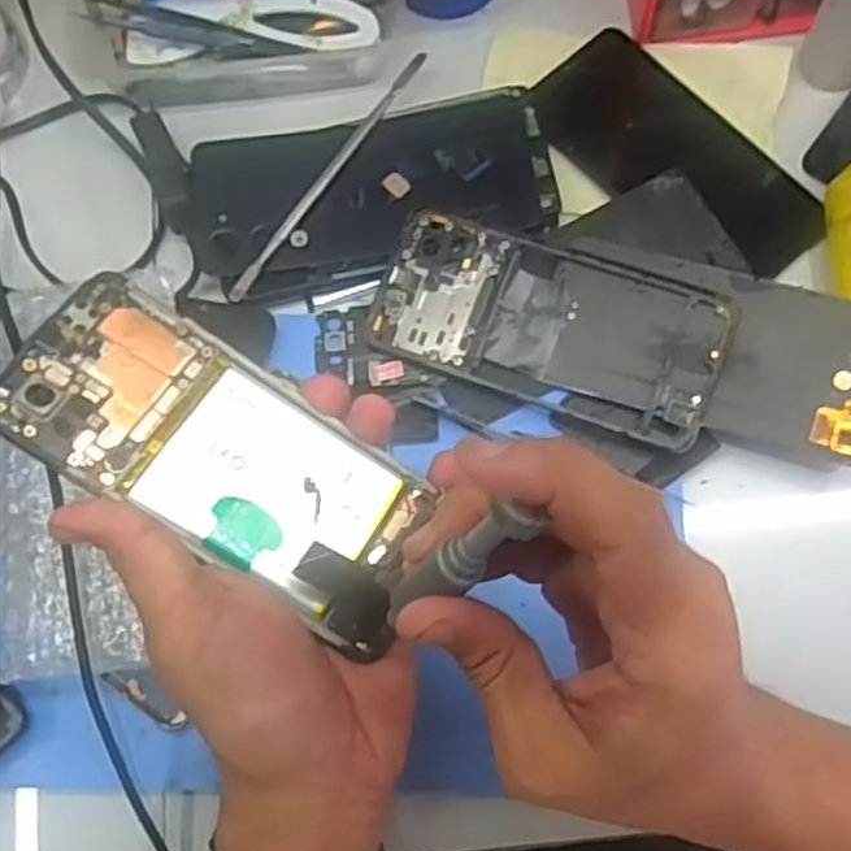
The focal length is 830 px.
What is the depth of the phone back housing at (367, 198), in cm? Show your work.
Opposite edges: (194, 231), (553, 167)
True span ≈ 17.8 cm
Span in pixels = √((553 − 194)² + (231 − 167)²) = 365 px
Depth = focal length × true span / span in pixels = 830 × 17.8 / 365 = 40.5 cm
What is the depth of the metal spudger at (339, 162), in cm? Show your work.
Opposite edges: (422, 53), (230, 302)
True span ≈ 15.3 cm
Span in pixels = √((422 − 230)² + (302 − 53)²) = 314 px
Depth = focal length × true span / span in pixels = 830 × 15.3 / 314 = 40.4 cm
